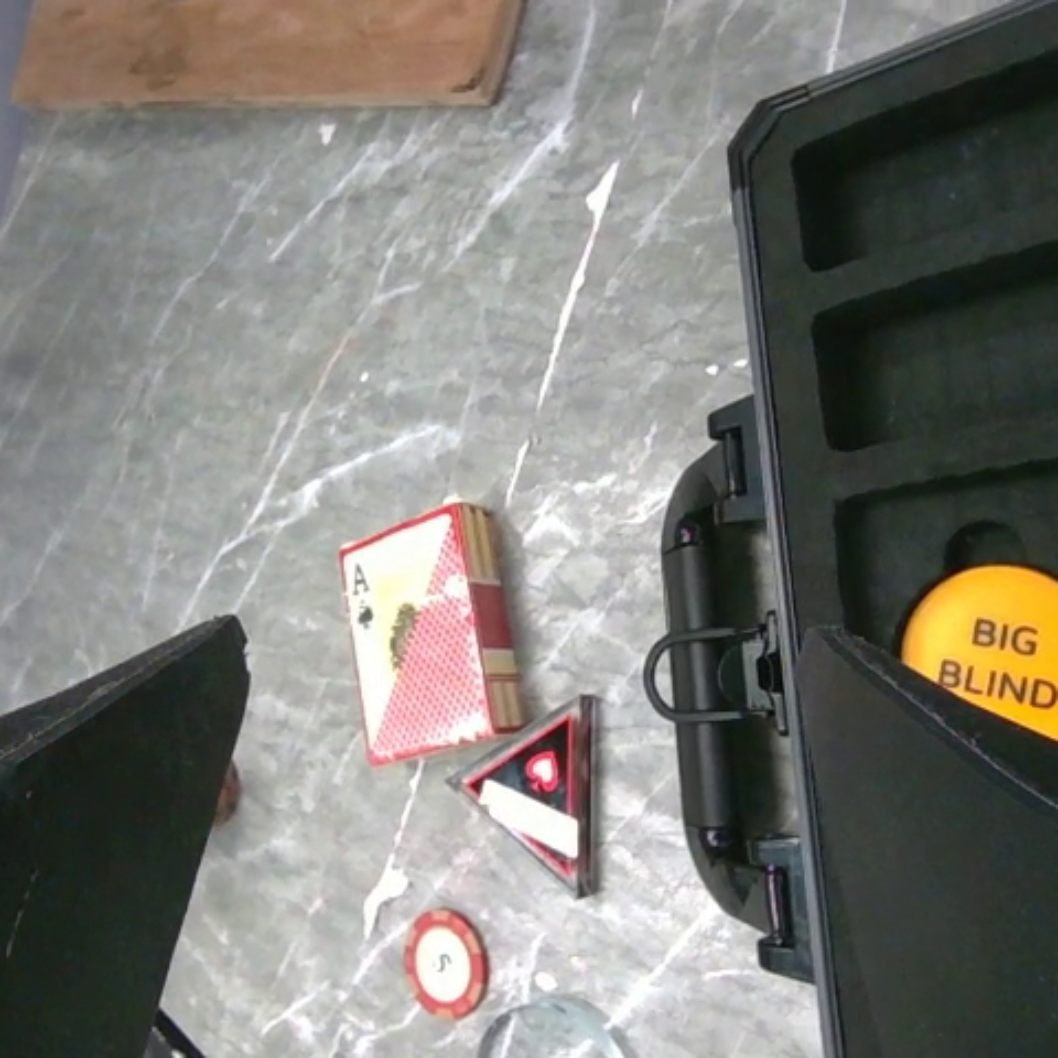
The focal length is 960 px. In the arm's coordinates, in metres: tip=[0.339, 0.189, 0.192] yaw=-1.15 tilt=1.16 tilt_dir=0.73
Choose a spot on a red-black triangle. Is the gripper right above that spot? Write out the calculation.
Red-black triangle: at (541, 765)
Where the gripper would land: (871, 678)
Error right in the picture ≈ -0.120 m
Error up in the picture ≈ -0.030 m
Picture right, in the arm's axes = (cos(yaw), sin(yaw)) = (cos(-1.15), sin(-1.15)) = (0.408, -0.913)
Picture up, in the arm's axes = (-sin(yaw), cos(yaw)) = (0.913, 0.408)
Move = error right × picture right + error up × picture up = -0.120 × (0.408, -0.913) + (-0.030) × (0.913, 0.408) = (-0.076, 0.097) m
New position = tip + move = (0.339, 0.189) + (-0.076, 0.097) = (0.263, 0.286) m
Distance to move = √((-0.076)² + 0.097²) = 0.123 m
Lined up (within 0.02 m)? 0.123 ≥ 0.02, so no
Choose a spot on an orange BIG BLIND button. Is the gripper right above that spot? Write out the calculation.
Orange BIG BLIND button: at (1001, 638)
Where the gripper would land: (871, 678)
Error right in the picture ≈ 0.044 m
Error up in the picture ≈ 0.008 m
Picture right, in the arm's axes = (cos(yaw), sin(yaw)) = (cos(-1.15), sin(-1.15)) = (0.408, -0.913)
Picture up, in the arm's axes = (-sin(yaw), cos(yaw)) = (0.913, 0.408)
Move = error right × picture right + error up × picture up = 0.044 × (0.408, -0.913) + 0.008 × (0.913, 0.408) = (0.025, -0.037) m
New position = tip + move = (0.339, 0.189) + (0.025, -0.037) = (0.364, 0.152) m
Distance to move = √(0.025² + (-0.037)²) = 0.045 m
Lined up (within 0.02 m)? 0.045 ≥ 0.02, so no
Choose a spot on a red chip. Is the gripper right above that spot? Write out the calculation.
Red chip: at (444, 937)
Where the gripper would land: (871, 678)
Error right in the picture ≈ -0.170 m
Error up in the picture ≈ -0.097 m
Picture right, in the arm's axes = (cos(yaw), sin(yaw)) = (cos(-1.15), sin(-1.15)) = (0.408, -0.913)
Picture up, in the arm's axes = (-sin(yaw), cos(yaw)) = (0.913, 0.408)
Move = error right × picture right + error up × picture up = -0.170 × (0.408, -0.913) + (-0.097) × (0.913, 0.408) = (-0.158, 0.116) m
New position = tip + move = (0.339, 0.189) + (-0.158, 0.116) = (0.181, 0.305) m
Distance to move = √((-0.158)² + 0.116²) = 0.196 m
Lined up (within 0.02 m)? 0.196 ≥ 0.02, so no
